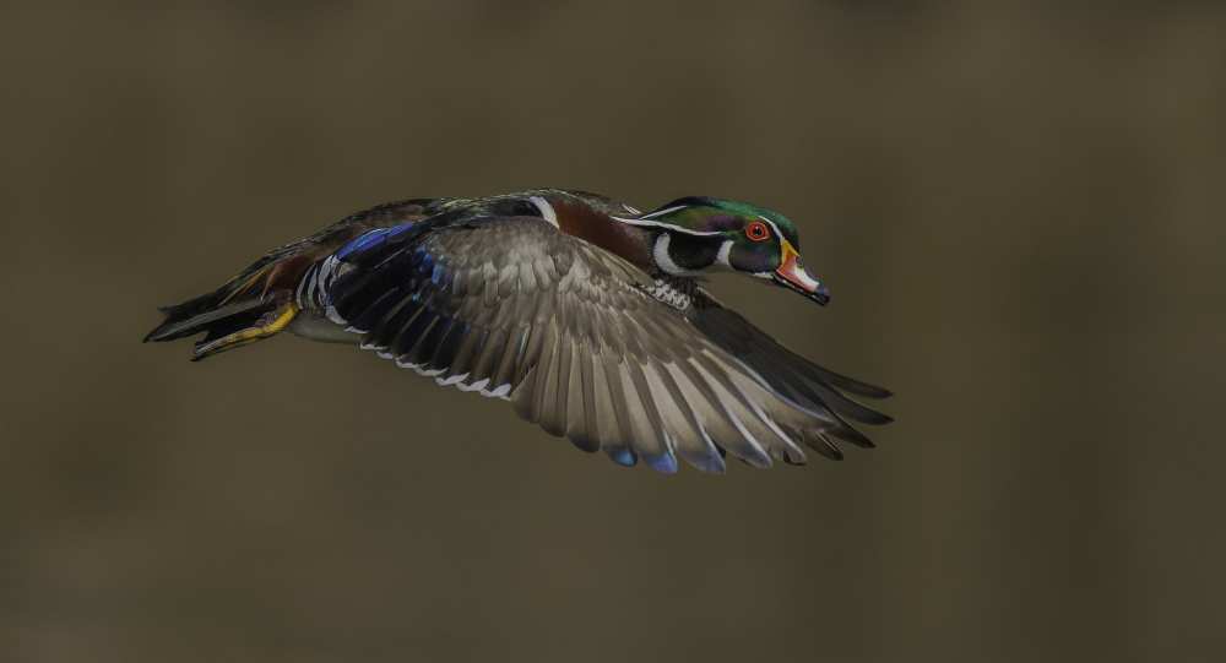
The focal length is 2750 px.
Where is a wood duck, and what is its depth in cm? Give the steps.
Position in the image: (562, 318)
Endpoints: (163, 311), (887, 391)
Span in the image = √((887 − 163)² + (391 − 311)²) = 728 px
True span ≈ 50.0 cm
Depth = focal length × true span ÷ span in the image = 2750 × 50.0 ÷ 728 = 188.9 cm
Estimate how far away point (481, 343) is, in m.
1.859
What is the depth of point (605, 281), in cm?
188.8
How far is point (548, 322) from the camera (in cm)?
186.8
